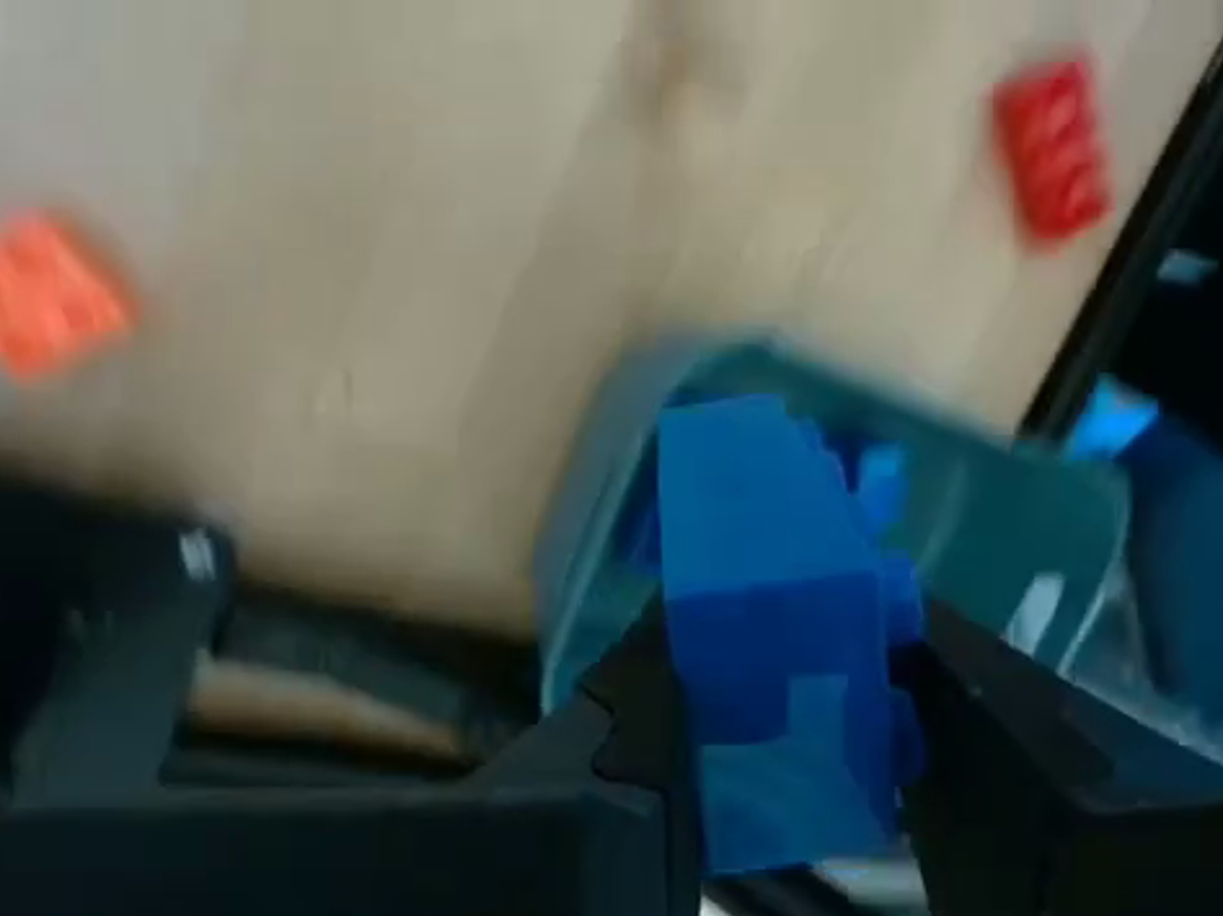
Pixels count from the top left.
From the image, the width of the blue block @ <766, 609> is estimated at 2 cm.
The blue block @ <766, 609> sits 8 cm from the camera.
